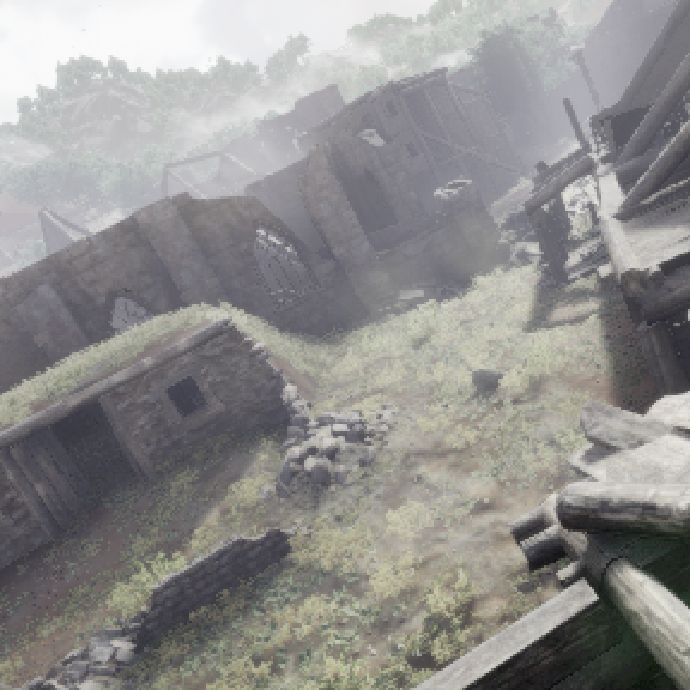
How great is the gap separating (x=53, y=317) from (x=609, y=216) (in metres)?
19.8

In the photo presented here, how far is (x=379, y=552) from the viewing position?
1356 cm

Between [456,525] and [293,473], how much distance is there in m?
4.60

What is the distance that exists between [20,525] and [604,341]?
14355 millimetres

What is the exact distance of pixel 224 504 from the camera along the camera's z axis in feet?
57.0

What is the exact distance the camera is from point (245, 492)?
17208mm

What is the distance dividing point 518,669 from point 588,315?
48.2 ft

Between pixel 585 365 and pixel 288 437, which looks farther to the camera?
pixel 288 437

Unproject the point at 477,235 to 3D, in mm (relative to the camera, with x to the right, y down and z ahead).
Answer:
(5214, -4182, 29143)

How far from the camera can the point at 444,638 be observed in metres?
11.1

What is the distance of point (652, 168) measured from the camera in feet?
40.2

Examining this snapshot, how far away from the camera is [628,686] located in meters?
5.58

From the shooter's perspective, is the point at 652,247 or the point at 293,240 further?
the point at 293,240

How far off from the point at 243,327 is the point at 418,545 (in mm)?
9242

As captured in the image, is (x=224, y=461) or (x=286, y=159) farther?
(x=286, y=159)

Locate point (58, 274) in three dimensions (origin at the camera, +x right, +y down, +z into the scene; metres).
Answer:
(-9.14, -2.28, 26.97)

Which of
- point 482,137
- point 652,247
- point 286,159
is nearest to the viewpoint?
point 652,247

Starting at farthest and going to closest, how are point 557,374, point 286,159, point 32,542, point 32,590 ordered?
point 286,159, point 32,542, point 32,590, point 557,374

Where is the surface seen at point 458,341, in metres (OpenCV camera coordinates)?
(3.26, -0.09, 21.21)

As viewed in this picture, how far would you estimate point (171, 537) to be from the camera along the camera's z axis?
1727cm

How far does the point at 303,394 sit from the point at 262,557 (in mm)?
6266

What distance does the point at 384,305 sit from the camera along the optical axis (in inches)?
1104

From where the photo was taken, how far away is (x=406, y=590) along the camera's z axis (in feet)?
40.6
